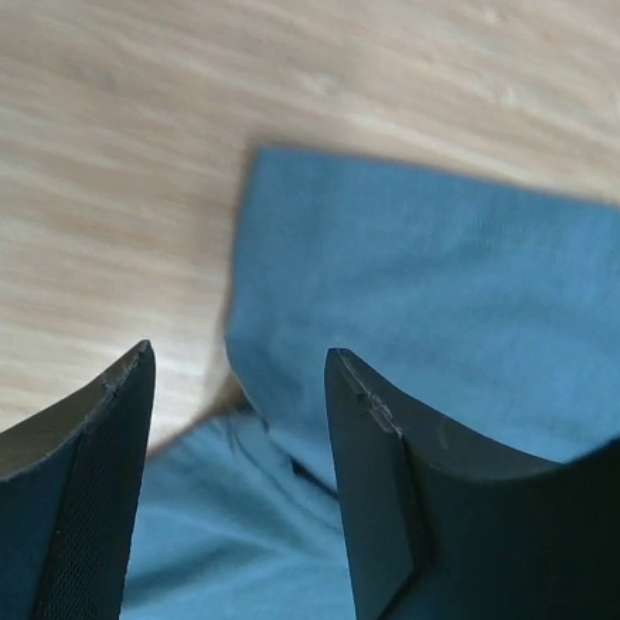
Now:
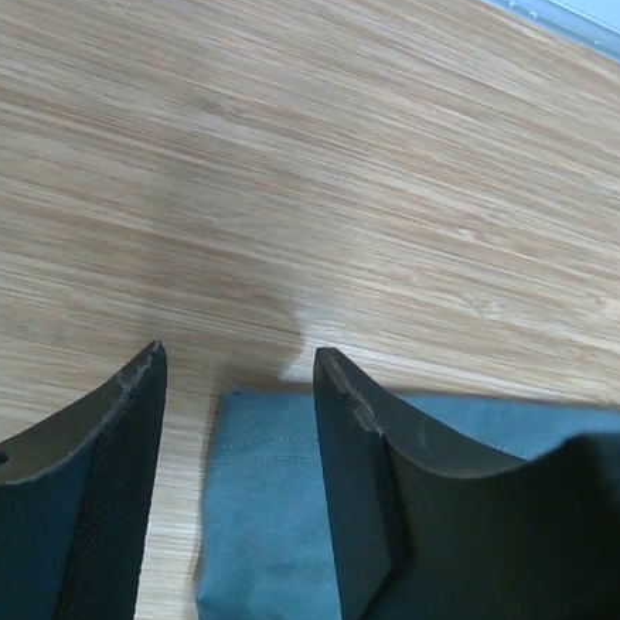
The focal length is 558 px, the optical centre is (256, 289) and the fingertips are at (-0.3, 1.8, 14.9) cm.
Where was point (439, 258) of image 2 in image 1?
[462, 36]
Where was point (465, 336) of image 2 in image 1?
[479, 119]
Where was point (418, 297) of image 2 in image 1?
[439, 75]
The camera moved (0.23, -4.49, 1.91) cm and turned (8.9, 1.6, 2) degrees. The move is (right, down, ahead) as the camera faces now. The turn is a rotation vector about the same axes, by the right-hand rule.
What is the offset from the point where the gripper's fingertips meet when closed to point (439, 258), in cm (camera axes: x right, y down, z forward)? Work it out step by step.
Match in image 1: (462, 36)
Lens distortion: small
Corrected for the turn = (462, 36) rotated by (-8.9, -1.6, -2) degrees = (427, 130)
Disparity in y = 130 - 258 = -128 px
Pixels from centre = 130 - 289 = -159 px
Depth = (focal length × move down - pixels from centre × move ahead) / disparity = (558 × (-4.49) - (-159) × 1.91) / (-128) = (-2505.42 - (-303.69)) / (-128) = -2201.73 / (-128) = 17.2 cm
Right of the camera = (x - centre x) × depth / focal length = (439 - 256) × 17.2 / 558 = 5.6 cm
Down from the camera = (y - centre y) × depth / focal length = (258 - 289) × 17.2 / 558 = -1.0 cm
From the fingertips = (right, down, depth) - fingertips = (5.6, -1.0, 17.2) - (-0.3, 1.8, 14.9) = (5.9, -2.8, 2.3) cm
Is that point where the fingertips would close? no
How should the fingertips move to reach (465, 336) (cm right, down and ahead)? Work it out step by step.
Match in image 1: (479, 119)
Lens distortion: small
Corrected for the turn = (479, 119) rotated by (-8.9, -1.6, -2) degrees = (449, 204)
Disparity in y = 204 - 336 = -132 px
Pixels from centre = 204 - 289 = -85 px
Depth = (focal length × move down - pixels from centre × move ahead) / disparity = (558 × (-4.49) - (-85) × 1.91) / (-132) = (-2505.42 - (-162.35)) / (-132) = -2343.07 / (-132) = 17.8 cm
Right of the camera = (x - centre x) × depth / focal length = (465 - 256) × 17.8 / 558 = 6.7 cm
Down from the camera = (y - centre y) × depth / focal length = (336 - 289) × 17.8 / 558 = 1.5 cm
From the fingertips = (right, down, depth) - fingertips = (6.7, 1.5, 17.8) - (-0.3, 1.8, 14.9) = (7.0, -0.3, 2.9) cm
Is that point where the fingertips would close? no
